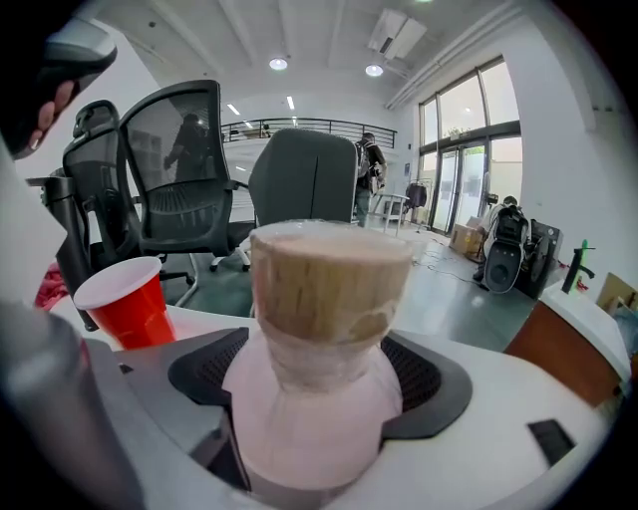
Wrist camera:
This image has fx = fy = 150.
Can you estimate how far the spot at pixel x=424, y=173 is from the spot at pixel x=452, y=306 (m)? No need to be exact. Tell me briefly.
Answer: They're about 4.3 m apart.
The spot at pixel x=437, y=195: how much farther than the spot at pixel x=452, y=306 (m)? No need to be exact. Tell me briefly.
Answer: About 2.3 m.
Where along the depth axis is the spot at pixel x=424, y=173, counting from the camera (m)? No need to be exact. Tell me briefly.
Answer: 3.5 m from the camera.
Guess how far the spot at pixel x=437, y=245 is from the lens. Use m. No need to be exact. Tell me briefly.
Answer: Looks like 2.2 m.
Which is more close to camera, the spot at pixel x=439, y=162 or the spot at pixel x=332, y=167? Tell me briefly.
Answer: the spot at pixel x=332, y=167
